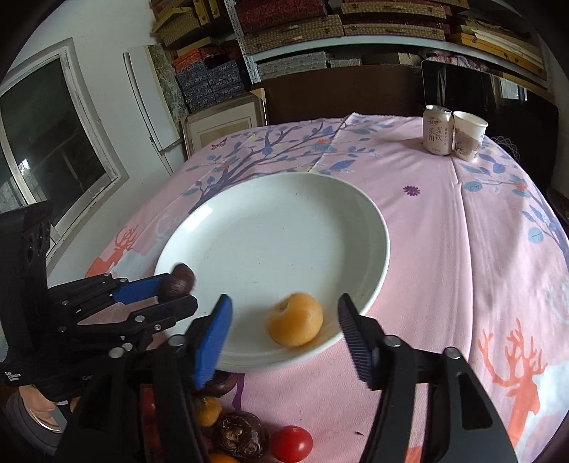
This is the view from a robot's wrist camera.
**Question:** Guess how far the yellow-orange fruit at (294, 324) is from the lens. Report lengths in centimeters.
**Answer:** ~14.2 centimeters

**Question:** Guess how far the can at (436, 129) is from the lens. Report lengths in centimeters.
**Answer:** ~29.3 centimeters

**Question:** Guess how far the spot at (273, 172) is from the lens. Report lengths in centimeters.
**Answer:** ~39.6 centimeters

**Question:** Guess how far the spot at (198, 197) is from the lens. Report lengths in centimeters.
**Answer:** ~40.3 centimeters

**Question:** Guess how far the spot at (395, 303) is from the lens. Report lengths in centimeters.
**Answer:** ~17.3 centimeters

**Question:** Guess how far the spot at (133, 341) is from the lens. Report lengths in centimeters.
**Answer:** ~9.5 centimeters

